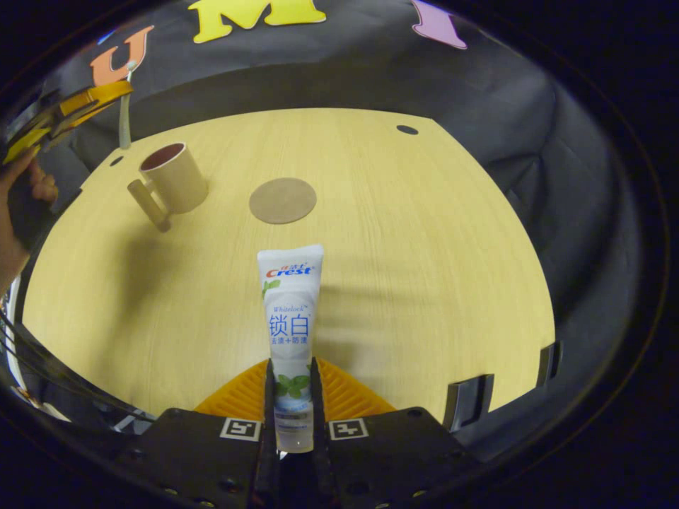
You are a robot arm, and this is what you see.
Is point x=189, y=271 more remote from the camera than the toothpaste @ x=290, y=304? Yes
